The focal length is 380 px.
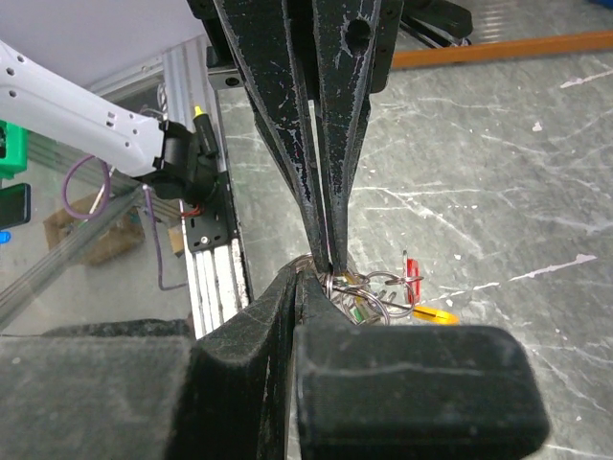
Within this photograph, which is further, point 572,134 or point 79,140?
point 572,134

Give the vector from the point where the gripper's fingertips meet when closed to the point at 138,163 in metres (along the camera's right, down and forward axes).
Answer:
(-0.199, -0.091, 0.283)

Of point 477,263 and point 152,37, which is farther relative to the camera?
point 152,37

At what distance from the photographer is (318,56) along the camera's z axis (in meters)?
0.107

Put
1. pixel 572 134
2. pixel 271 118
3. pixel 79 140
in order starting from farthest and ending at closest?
pixel 572 134, pixel 79 140, pixel 271 118

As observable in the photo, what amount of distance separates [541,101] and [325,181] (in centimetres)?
50.7

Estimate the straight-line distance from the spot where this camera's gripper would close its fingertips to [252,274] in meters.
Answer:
0.413

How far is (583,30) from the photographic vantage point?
508 millimetres

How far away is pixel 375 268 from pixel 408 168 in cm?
14.8

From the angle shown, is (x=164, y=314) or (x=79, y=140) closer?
(x=79, y=140)

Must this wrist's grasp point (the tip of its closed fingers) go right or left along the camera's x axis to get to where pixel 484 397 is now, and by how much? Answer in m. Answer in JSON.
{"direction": "right", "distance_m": 0.017}

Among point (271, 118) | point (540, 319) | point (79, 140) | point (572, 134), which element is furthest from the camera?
point (572, 134)

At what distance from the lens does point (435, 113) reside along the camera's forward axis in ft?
1.758

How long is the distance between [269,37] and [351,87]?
27mm

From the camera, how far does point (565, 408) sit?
0.415m

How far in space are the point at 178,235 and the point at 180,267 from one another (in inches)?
2.05

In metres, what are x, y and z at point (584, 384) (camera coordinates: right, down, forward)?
(0.303, 0.176, 0.416)

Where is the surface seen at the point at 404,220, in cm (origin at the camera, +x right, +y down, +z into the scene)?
(12.3, -0.9, 51.1)

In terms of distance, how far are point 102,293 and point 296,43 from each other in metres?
0.633

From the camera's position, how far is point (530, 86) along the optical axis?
1.673ft

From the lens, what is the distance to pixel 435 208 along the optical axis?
0.504m

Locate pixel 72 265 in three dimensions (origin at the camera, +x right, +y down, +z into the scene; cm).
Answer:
(-41.8, 6.7, 64.6)

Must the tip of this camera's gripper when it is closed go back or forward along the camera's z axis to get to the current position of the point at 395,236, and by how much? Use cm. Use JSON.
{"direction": "forward", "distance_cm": 36.0}

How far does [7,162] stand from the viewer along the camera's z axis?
0.668 meters

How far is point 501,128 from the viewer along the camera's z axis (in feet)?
1.662

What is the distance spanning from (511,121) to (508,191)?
0.328 feet

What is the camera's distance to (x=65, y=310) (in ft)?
2.071
